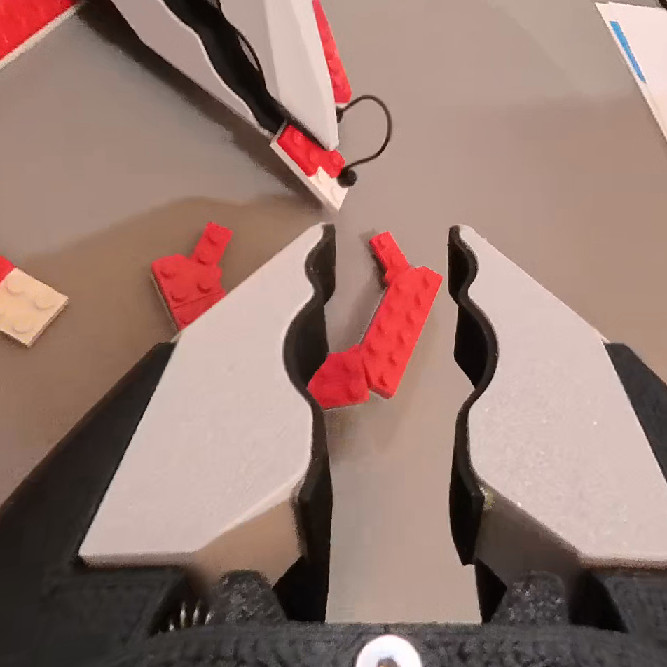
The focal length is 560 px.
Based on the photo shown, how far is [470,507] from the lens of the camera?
7.4 centimetres

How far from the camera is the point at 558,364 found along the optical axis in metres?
0.09

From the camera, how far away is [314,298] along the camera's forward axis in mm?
108

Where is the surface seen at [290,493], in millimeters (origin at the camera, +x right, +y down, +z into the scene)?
(-5, 19, 73)

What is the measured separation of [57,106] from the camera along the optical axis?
0.19 meters

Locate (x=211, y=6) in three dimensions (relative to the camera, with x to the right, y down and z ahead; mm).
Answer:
(-38, -106, 177)

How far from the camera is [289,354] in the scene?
0.315 ft

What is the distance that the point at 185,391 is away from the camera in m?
0.09

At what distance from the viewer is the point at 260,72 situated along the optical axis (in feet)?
0.55

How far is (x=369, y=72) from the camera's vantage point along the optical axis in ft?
0.75

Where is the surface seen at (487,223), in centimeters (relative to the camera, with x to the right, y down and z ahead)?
(6.5, -4.6, 22.3)

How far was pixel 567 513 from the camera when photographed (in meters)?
0.07
